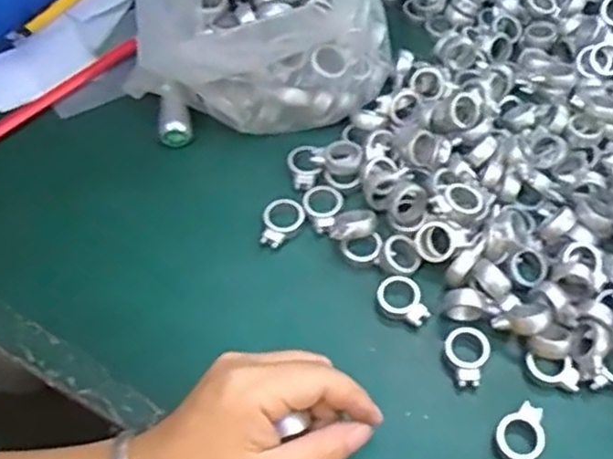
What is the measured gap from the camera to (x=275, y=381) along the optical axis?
0.33 m

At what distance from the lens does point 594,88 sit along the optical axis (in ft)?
1.57

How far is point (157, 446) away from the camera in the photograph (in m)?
0.34

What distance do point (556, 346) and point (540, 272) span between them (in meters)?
0.06

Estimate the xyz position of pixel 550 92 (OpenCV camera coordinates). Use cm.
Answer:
(18.1, -10.1, 48.4)

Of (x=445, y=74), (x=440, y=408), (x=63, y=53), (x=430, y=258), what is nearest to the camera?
(x=440, y=408)

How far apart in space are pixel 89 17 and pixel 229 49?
0.570 ft

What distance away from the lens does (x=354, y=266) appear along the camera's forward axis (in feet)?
1.43

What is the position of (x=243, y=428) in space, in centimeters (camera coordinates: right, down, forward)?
(-2.6, 8.9, 32.1)

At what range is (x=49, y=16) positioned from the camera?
0.58 meters

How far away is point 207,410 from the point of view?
324 mm

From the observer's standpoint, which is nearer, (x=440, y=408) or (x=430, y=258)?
(x=440, y=408)

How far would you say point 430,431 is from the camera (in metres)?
0.38

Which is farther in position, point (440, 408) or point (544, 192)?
point (544, 192)

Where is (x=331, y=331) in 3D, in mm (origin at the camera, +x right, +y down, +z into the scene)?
(17, 61, 417)

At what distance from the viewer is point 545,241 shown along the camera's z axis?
43.1 centimetres

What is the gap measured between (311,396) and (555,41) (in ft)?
1.17

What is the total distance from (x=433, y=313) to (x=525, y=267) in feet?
0.22

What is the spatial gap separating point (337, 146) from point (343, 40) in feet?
0.23

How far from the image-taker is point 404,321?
41.5 centimetres

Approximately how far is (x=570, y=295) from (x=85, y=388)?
28.4 cm

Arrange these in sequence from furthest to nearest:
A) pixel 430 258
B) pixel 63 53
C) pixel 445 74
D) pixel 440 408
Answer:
1. pixel 63 53
2. pixel 445 74
3. pixel 430 258
4. pixel 440 408
